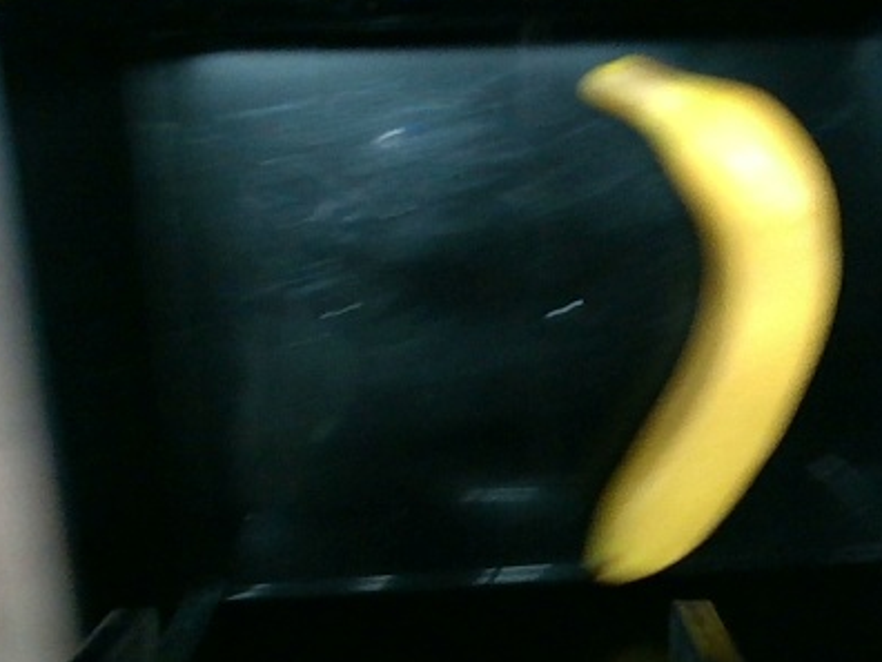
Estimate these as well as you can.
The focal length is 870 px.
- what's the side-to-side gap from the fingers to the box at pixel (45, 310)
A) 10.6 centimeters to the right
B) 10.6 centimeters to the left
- B
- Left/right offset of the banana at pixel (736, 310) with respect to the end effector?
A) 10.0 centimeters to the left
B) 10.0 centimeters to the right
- B
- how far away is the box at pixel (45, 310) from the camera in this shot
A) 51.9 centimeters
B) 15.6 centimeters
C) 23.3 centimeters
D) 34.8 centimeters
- C
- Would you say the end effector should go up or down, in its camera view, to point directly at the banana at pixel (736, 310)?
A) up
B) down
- A
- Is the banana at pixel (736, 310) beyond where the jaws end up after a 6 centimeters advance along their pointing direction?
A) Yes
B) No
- A
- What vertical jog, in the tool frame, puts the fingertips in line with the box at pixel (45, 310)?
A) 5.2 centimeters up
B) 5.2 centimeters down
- A
